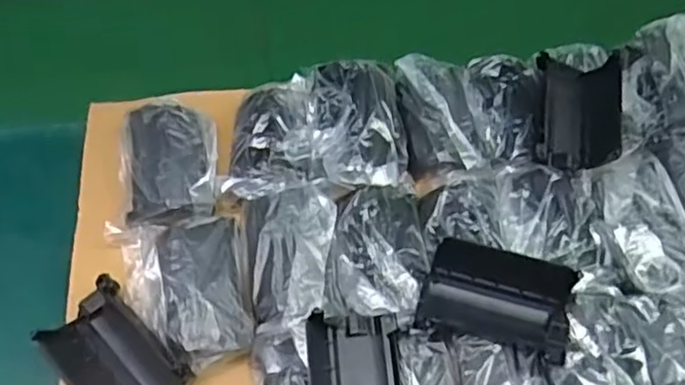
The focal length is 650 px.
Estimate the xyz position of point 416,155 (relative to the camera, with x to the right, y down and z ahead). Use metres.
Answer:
(0.043, -0.021, 0.377)

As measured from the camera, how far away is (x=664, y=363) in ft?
1.042

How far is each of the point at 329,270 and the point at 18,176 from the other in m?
0.187

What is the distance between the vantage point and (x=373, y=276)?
12.91 inches

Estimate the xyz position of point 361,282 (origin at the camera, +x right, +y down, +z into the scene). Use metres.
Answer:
(0.010, 0.045, 0.327)

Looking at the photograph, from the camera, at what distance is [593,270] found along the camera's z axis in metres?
0.340

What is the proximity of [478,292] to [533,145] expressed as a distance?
97 mm

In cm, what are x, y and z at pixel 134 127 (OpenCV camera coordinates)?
(-11.8, -3.7, 36.8)

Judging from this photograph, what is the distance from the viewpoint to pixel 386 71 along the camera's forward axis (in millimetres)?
399

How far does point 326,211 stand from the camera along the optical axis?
1.122 ft

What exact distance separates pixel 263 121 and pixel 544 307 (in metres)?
0.179

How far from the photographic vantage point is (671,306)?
0.332 metres

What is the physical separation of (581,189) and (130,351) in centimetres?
25.4

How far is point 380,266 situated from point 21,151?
0.220m

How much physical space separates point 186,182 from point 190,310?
74 mm

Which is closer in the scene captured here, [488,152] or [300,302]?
[300,302]

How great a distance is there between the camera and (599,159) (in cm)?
36.5

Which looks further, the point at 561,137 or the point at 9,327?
the point at 561,137

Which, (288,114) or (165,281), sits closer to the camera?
(165,281)

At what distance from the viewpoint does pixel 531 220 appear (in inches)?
13.84

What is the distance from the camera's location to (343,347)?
0.307 metres
